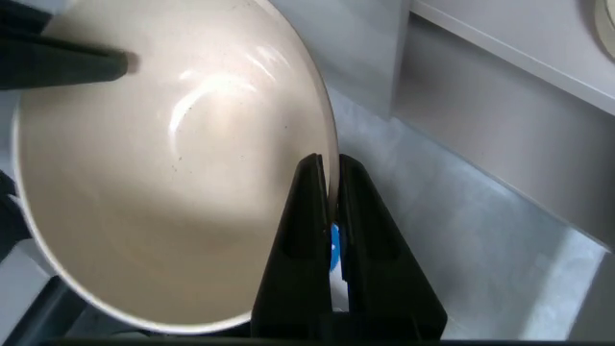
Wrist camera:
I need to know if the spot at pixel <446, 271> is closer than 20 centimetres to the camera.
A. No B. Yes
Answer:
A
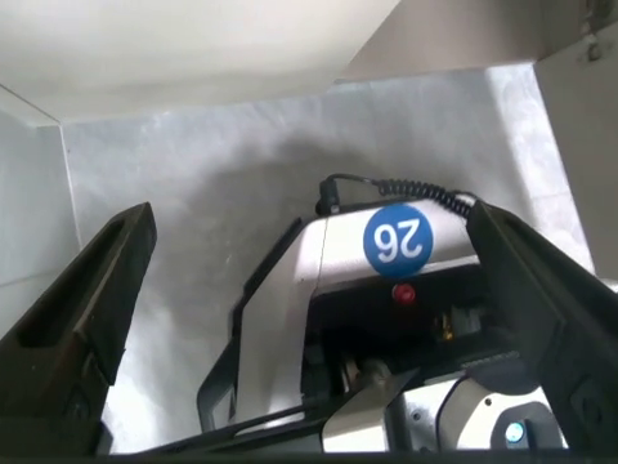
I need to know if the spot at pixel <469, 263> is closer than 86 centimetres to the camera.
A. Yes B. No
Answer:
A
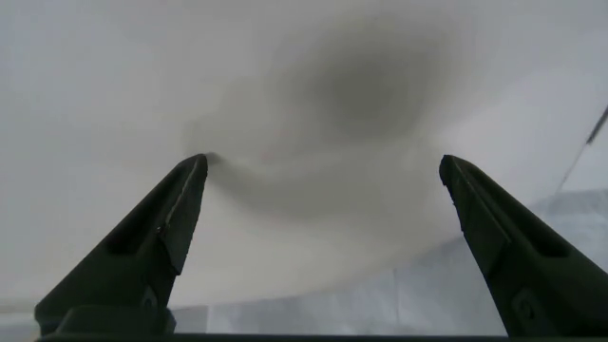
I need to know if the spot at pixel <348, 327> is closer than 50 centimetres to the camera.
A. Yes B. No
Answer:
B
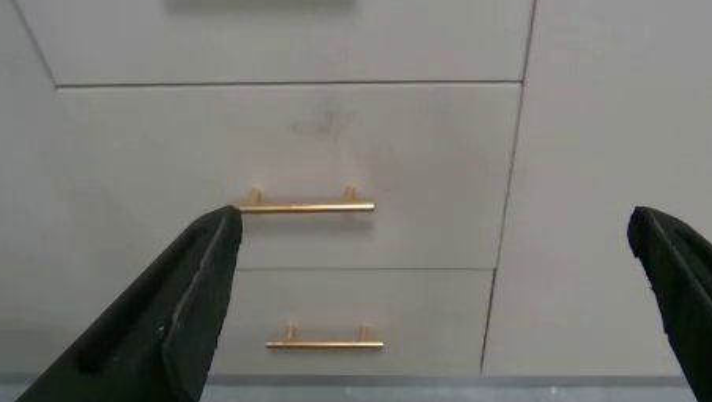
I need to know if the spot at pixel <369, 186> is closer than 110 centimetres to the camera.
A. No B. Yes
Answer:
B
